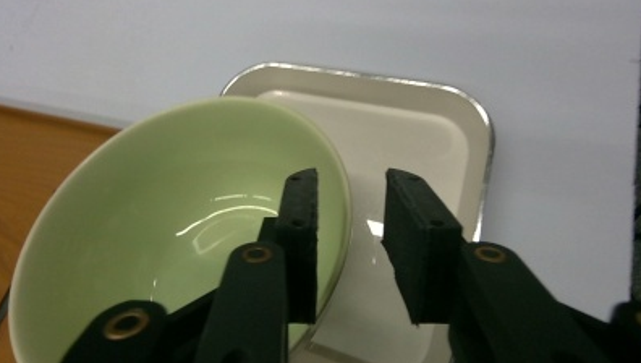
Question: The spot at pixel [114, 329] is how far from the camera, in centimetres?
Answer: roughly 5.6 centimetres

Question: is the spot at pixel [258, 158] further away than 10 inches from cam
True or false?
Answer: false

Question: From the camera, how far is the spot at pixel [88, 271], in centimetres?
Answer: roughly 15.2 centimetres

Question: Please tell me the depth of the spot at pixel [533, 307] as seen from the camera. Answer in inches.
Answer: roughly 2.2 inches

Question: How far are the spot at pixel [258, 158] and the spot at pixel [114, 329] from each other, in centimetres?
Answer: roughly 12.3 centimetres

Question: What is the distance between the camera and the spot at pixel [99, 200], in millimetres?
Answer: roughly 161 millimetres

